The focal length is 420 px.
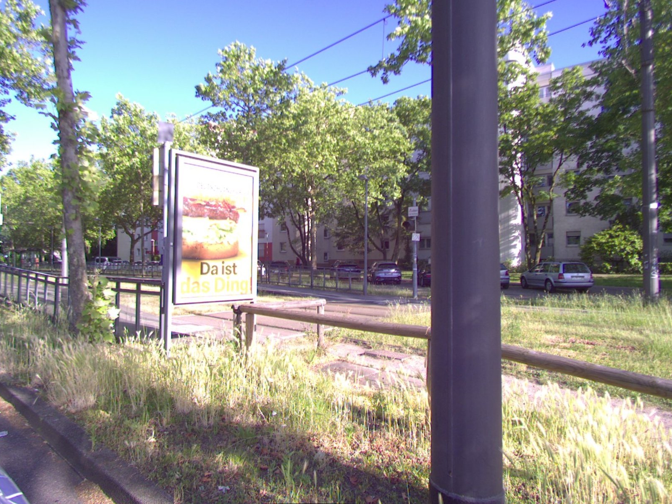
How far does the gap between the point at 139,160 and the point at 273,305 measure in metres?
26.6

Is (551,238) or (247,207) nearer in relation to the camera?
(247,207)

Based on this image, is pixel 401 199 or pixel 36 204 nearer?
pixel 401 199

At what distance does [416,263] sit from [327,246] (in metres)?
13.7

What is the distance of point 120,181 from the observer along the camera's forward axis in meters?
30.7

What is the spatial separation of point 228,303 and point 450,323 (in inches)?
195

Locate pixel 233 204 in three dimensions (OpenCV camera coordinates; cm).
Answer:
(-148, -67, 596)

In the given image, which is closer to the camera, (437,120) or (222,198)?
(437,120)

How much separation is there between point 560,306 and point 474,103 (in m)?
9.79

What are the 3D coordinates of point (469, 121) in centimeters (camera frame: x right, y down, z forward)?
(61, -59, 197)

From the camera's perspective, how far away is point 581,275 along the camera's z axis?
64.4ft

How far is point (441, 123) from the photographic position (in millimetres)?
2075

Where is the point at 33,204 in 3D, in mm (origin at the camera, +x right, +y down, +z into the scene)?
(-39633, -6007, 52600)

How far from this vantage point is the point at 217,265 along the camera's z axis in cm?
568

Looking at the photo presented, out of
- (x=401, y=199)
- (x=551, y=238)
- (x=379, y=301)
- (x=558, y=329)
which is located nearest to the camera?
(x=558, y=329)

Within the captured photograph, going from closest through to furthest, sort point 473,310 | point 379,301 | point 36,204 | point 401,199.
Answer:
point 473,310, point 379,301, point 401,199, point 36,204

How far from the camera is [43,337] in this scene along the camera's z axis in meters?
6.95

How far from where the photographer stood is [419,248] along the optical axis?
155 feet

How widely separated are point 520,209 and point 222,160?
37.7 metres

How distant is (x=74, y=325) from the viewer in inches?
288

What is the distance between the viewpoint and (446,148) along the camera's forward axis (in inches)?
81.1

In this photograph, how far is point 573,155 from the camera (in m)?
33.2

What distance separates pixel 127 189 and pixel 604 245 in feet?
130
